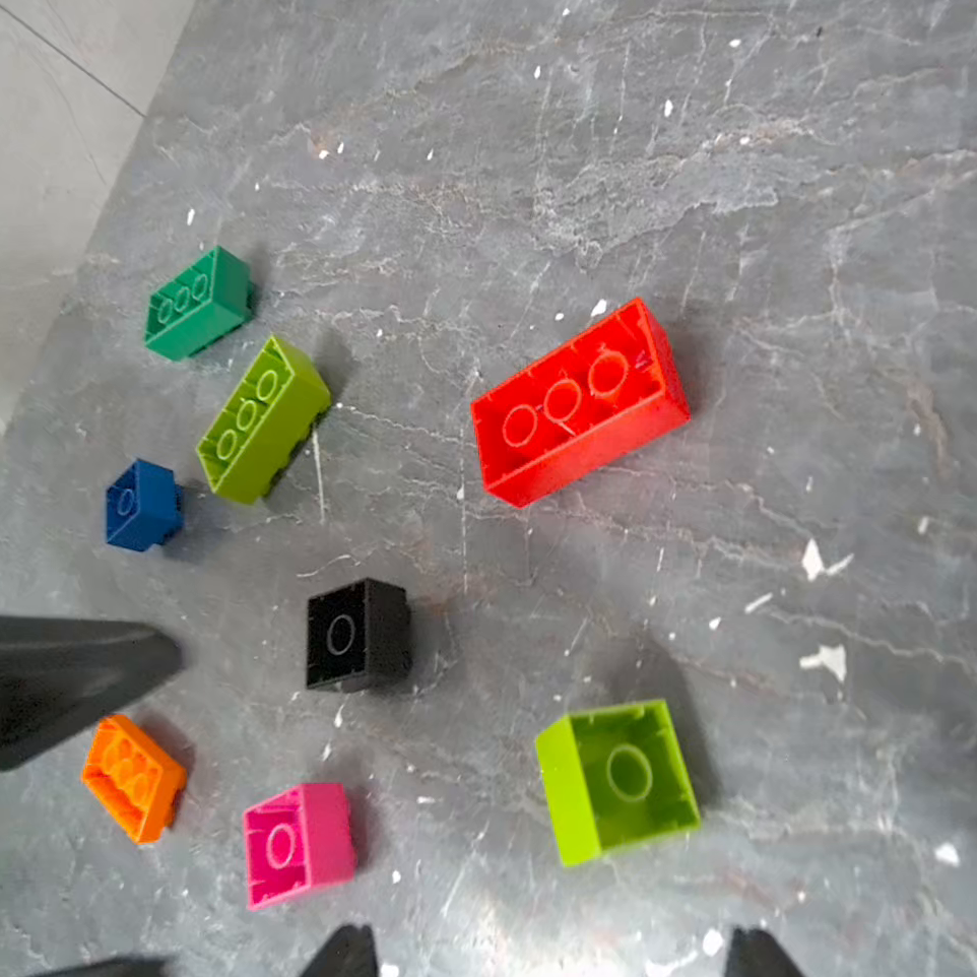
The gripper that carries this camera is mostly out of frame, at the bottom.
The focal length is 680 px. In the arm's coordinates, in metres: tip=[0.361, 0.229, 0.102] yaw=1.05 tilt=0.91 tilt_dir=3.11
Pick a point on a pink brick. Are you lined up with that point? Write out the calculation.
Pink brick: at (297, 842)
Where the gripper would land if it went straight down: (754, 891)
Offset right in the image ≈ -0.149 m
Offset up in the image ≈ 0.007 m
Image right, in the arm's axes = (cos(yaw), sin(yaw)) = (cos(1.05), sin(1.05)) = (0.498, 0.867)
Image up, in the arm's axes = (-sin(yaw), cos(yaw)) = (-0.867, 0.498)
Move = offset right * image right + offset up * image up = -0.149 * (0.498, 0.867) + 0.007 * (-0.867, 0.498) = (-0.080, -0.126) m
New position = tip + move = (0.361, 0.229) + (-0.080, -0.126) = (0.281, 0.103) m
Distance to move = sqrt((-0.080)^2 + (-0.126)^2) = 0.149 m
Lined up (within 0.02 m)? 0.149 >= 0.02, so no
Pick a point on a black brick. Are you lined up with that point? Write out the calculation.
Black brick: at (356, 634)
Where the gripper would land if it went straight down: (754, 891)
Offset right in the image ≈ -0.125 m
Offset up in the image ≈ 0.070 m
Image right, in the arm's axes = (cos(yaw), sin(yaw)) = (cos(1.05), sin(1.05)) = (0.498, 0.867)
Image up, in the arm's axes = (-sin(yaw), cos(yaw)) = (-0.867, 0.498)
Move = offset right * image right + offset up * image up = -0.125 * (0.498, 0.867) + 0.070 * (-0.867, 0.498) = (-0.123, -0.074) m
New position = tip + move = (0.361, 0.229) + (-0.123, -0.074) = (0.238, 0.155) m
Distance to move = sqrt((-0.123)^2 + (-0.074)^2) = 0.144 m
Lined up (within 0.02 m)? 0.144 >= 0.02, so no
